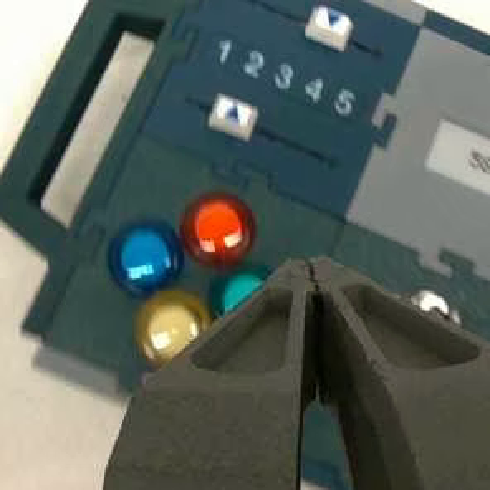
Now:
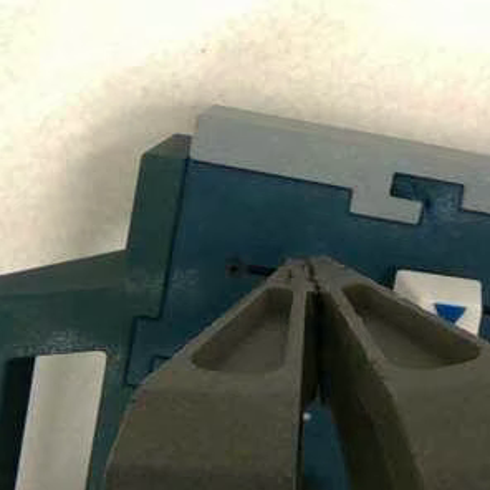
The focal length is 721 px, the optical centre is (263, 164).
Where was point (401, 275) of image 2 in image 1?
[314, 11]
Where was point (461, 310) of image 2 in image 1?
[340, 29]
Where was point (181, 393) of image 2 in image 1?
on the gripper
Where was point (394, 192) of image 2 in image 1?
out of view
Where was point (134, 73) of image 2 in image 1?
out of view
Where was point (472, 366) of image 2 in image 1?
on the gripper
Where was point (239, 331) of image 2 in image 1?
on the gripper
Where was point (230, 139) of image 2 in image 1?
out of view
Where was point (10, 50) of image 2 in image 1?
out of view
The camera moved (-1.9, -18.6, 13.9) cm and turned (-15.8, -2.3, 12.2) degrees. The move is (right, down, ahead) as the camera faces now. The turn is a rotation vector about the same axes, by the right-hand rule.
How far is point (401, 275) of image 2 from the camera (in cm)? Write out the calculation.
In image 1: (314, 11)
Lens distortion: small
With the camera's turn undone = (314, 11) rotated by (15.8, 2.3, -12.2) degrees = (290, -227)
Parallax in y = -227 - 275 = -502 px
Pixels from centre = -227 - 164 = -391 px
Depth = (focal length * move down - pixels from centre * move ahead) / parallax = (721 * (-18.6) - (-391) * 13.9) / (-502) = (-13410.6 - (-5434.9)) / (-502) = -7975.7 / (-502) = 15.9 cm
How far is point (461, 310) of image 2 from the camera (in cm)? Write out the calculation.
In image 1: (340, 29)
Lens distortion: small
With the camera's turn undone = (340, 29) rotated by (15.8, 2.3, -12.2) degrees = (322, -212)
Parallax in y = -212 - 310 = -522 px
Pixels from centre = -212 - 164 = -376 px
Depth = (focal length * move down - pixels from centre * move ahead) / parallax = (721 * (-18.6) - (-376) * 13.9) / (-522) = (-13410.6 - (-5226.4)) / (-522) = -8184.2 / (-522) = 15.7 cm
